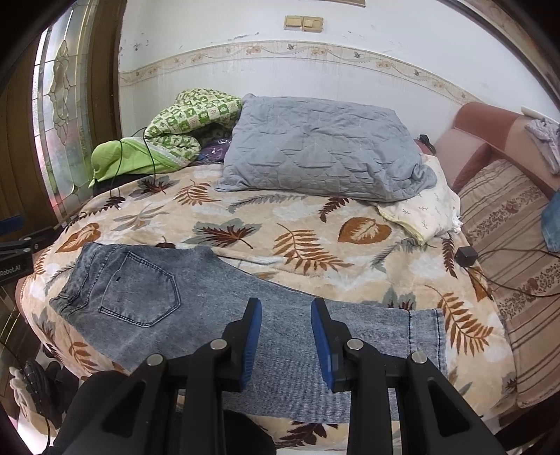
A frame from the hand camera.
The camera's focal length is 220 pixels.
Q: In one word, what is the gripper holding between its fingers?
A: Nothing
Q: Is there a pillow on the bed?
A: Yes, there is a pillow near the back of the bed.
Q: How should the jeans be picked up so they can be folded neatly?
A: Grip them by the waistband and lift slowly so the legs hang straight.
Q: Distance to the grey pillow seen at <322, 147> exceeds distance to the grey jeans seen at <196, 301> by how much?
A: 26cm
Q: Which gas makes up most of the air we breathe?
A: Nitrogen
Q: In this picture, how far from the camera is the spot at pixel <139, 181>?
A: 57cm
